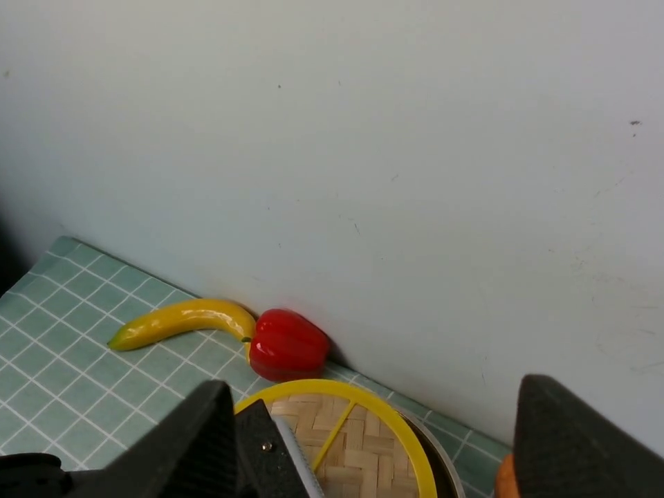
(1) Does pixel (652, 416) appear deeper in the image than pixel (249, 128)? Write 1 for yes and 0 for no.
Solution: 0
(2) Find out if pixel (469, 79) is farther than 69 cm from the camera
Write 1 for yes and 0 for no.
Solution: 0
(3) Work out how far pixel (408, 307) is from the camera's viewpoint. Answer in cm.
Solution: approximately 59.5 cm
(4) Work out which of pixel (255, 478) and pixel (95, 57) is closer to the camera.
Solution: pixel (255, 478)
(5) What distance is there between pixel (449, 199) and pixel (408, 307)? Answer in cm.
Solution: approximately 15.3 cm
(6) Less than 30 cm from the camera: is that where pixel (449, 199) is? Write 1 for yes and 0 for no.
Solution: 0
